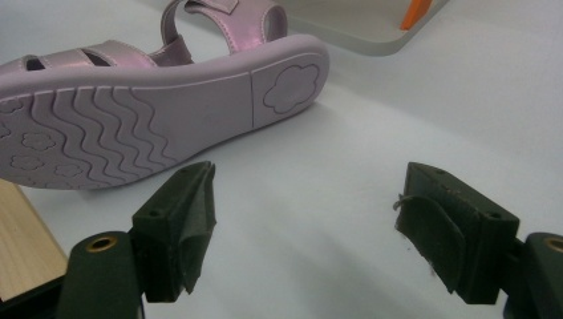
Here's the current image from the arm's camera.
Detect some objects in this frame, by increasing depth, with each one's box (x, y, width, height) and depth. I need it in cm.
1. pink sandal: [0, 0, 329, 189], 12.6 cm
2. white plastic tray: [276, 0, 171, 56], 24.6 cm

